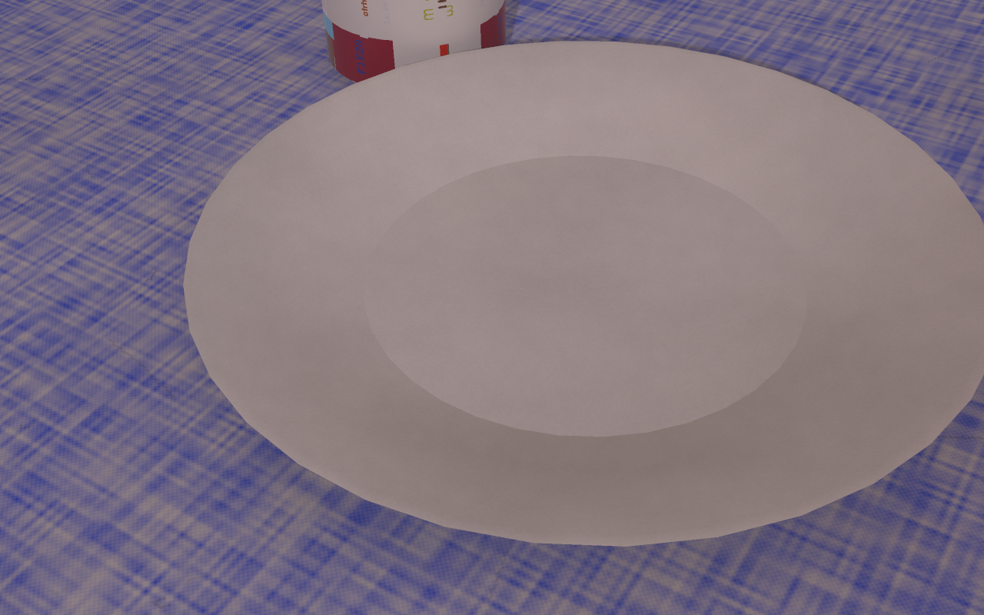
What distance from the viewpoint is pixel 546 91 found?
0.40 m

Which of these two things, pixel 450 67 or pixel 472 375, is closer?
pixel 472 375

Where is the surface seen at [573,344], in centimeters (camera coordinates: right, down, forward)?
(2.2, 1.0, 31.9)

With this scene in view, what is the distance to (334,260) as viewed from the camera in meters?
0.34

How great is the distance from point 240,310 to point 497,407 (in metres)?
0.07

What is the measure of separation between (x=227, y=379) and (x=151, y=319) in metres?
0.06

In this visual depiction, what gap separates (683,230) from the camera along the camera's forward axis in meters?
0.36

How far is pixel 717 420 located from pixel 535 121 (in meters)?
0.14

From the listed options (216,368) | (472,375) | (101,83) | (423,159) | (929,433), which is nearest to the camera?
(929,433)

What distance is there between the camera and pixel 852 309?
1.051 ft

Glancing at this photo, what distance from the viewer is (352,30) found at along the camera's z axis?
41.2 centimetres

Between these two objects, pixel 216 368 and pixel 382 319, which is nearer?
pixel 216 368

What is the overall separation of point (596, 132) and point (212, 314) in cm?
15.1

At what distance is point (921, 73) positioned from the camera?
1.419ft

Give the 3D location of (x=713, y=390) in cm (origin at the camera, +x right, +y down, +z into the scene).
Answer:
(5.7, 2.2, 30.4)

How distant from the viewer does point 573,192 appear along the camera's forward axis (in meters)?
0.37

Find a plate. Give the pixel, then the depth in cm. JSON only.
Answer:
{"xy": [590, 293], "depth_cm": 33.5}

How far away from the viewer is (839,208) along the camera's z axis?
1.155ft
